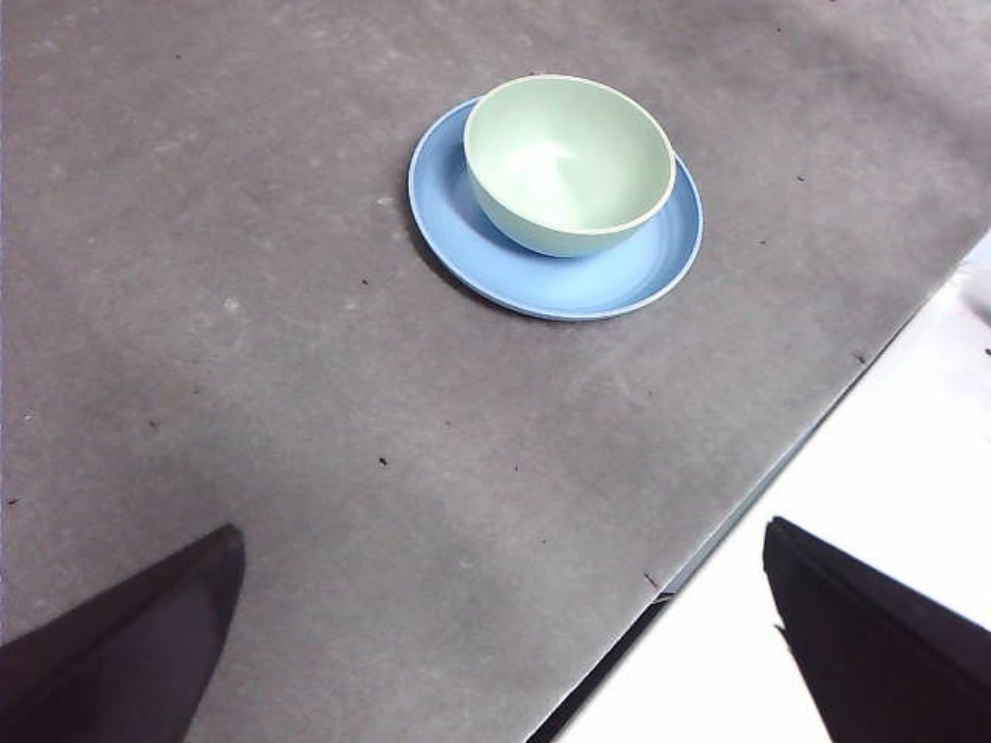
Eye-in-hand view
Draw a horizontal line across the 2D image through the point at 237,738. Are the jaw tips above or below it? above
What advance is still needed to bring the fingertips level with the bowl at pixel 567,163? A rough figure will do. 0.43 m
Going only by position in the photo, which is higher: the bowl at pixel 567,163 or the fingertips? the bowl at pixel 567,163
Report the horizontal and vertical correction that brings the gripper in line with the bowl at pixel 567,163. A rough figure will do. 0.04 m to the right and 0.03 m up
